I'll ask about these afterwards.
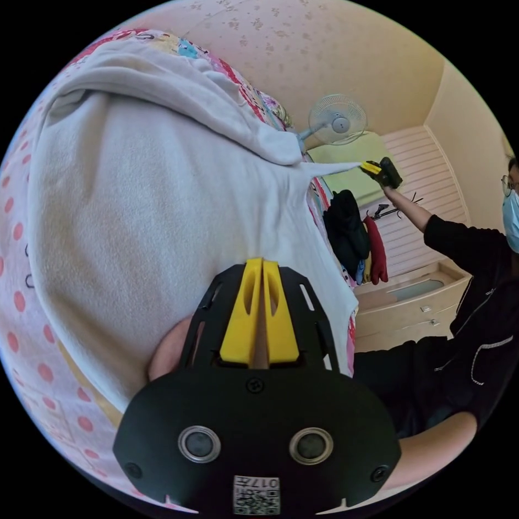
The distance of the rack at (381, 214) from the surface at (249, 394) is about 2.622 m.
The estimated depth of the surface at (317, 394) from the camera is 0.040 m.
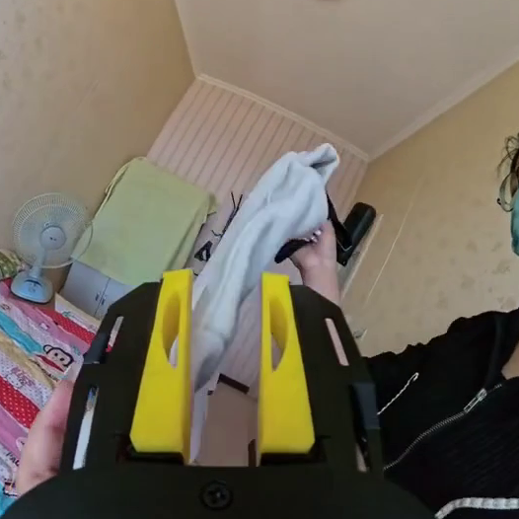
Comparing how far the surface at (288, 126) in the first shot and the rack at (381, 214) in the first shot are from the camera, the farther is the rack at (381, 214) in the first shot.
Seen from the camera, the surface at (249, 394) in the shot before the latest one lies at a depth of 0.041 m.
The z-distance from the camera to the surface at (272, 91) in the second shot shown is 2.831 m.
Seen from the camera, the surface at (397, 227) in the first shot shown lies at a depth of 1.909 m.
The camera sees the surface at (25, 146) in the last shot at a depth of 1.309 m.
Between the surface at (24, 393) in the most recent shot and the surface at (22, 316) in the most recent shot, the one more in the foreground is the surface at (24, 393) in the most recent shot.
